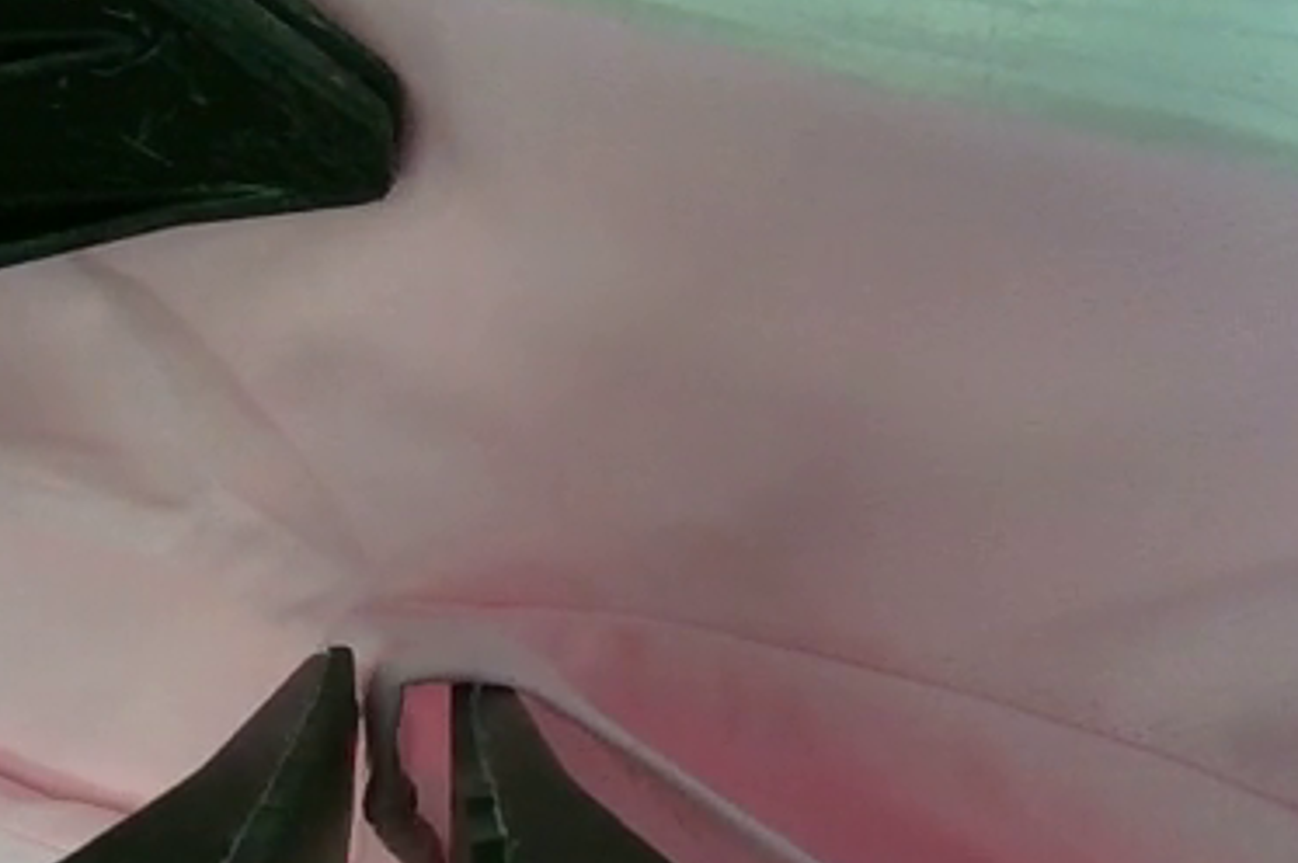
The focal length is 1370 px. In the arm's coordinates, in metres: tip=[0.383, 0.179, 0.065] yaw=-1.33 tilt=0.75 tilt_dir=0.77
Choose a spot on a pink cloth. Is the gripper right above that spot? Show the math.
Pink cloth: pixel (1056, 516)
Where the gripper would land: (554, 582)
Error right in the image ≈ 0.063 m
Error up in the image ≈ 0.017 m
Image right, in the arm's axes = (cos(yaw), sin(yaw)) = (cos(-1.33), sin(-1.33)) = (0.238, -0.971)
Image up, in the arm's axes = (-sin(yaw), cos(yaw)) = (0.971, 0.238)
Move = error right × image right + error up × image up = 0.063 × (0.238, -0.971) + 0.017 × (0.971, 0.238) = (0.032, -0.057) m
Goal = tip + move = (0.383, 0.179) + (0.032, -0.057) = (0.415, 0.122) m
Length of the move = √(0.032² + (-0.057)²) = 0.065 m
Lined up (within 0.02 m)? 0.065 ≥ 0.02, so no
